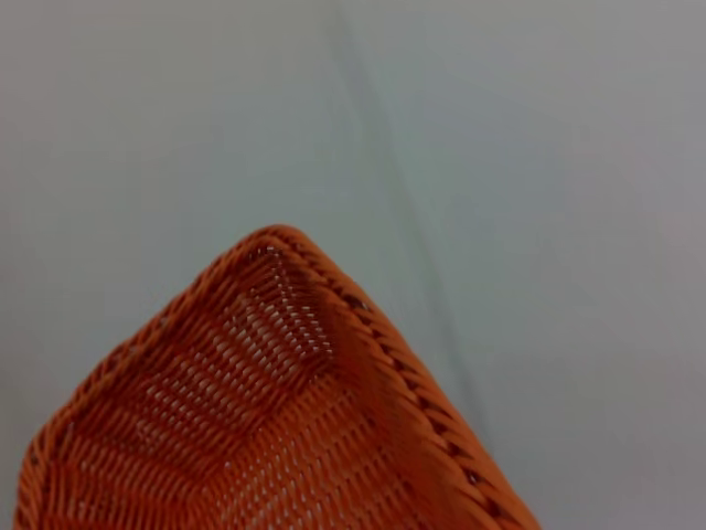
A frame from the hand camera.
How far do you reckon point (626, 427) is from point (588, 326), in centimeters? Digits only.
5
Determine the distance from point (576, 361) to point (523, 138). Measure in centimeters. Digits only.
12
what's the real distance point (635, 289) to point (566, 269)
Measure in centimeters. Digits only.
3
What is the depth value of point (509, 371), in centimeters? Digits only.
33
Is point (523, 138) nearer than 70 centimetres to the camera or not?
Yes.
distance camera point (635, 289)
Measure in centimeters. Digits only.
31
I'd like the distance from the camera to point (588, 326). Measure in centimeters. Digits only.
32
